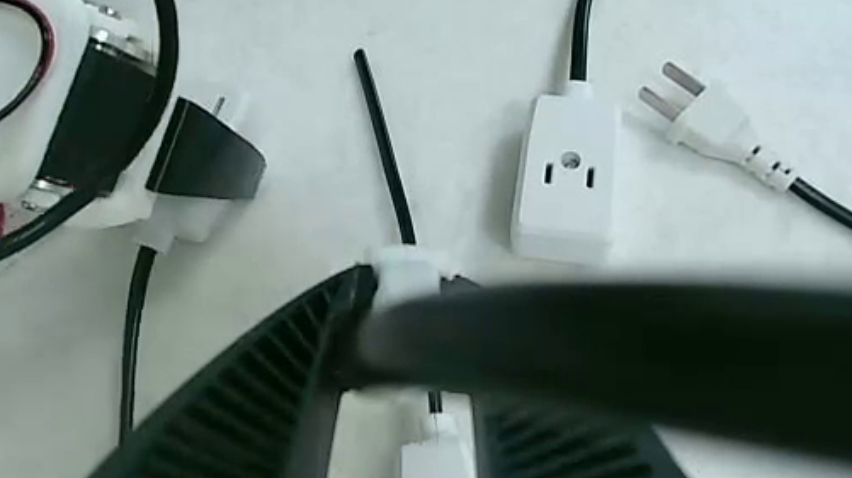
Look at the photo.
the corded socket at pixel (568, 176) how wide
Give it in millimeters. 26 mm wide.
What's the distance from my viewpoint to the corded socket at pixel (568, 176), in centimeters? Maybe 21.9 cm.
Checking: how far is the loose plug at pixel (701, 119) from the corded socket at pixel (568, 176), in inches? Roughly 1.7 in.
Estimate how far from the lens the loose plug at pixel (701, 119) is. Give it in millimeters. Roughly 224 mm.
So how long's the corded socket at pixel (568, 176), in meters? I'd say 0.051 m.
